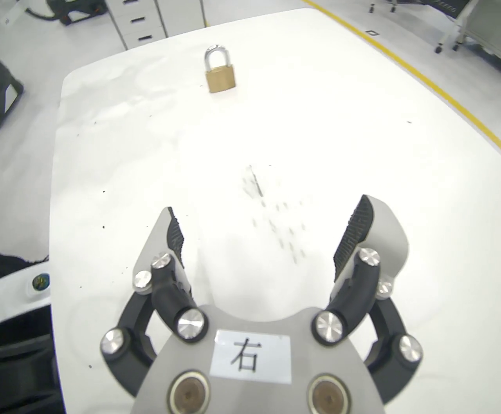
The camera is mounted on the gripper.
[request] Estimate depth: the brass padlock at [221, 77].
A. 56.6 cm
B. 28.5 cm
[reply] B
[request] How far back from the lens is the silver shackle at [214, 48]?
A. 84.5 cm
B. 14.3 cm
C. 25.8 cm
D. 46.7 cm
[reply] C
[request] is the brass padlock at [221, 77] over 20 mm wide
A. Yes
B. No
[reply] A
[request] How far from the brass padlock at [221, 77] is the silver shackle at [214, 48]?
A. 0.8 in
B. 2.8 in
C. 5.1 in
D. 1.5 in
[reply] D
